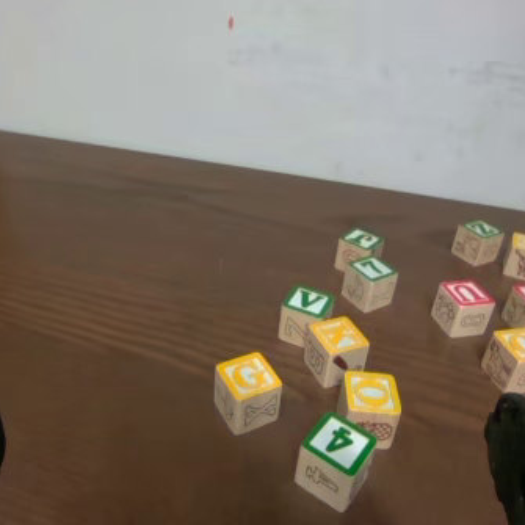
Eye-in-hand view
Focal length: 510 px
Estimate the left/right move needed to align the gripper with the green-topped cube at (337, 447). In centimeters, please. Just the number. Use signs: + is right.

+4.9

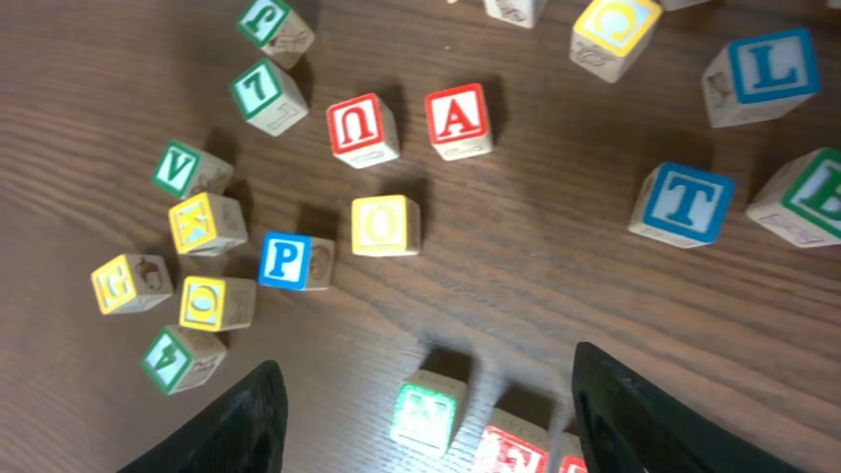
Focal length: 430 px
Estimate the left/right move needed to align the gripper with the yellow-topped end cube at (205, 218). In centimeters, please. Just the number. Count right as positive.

-12.8

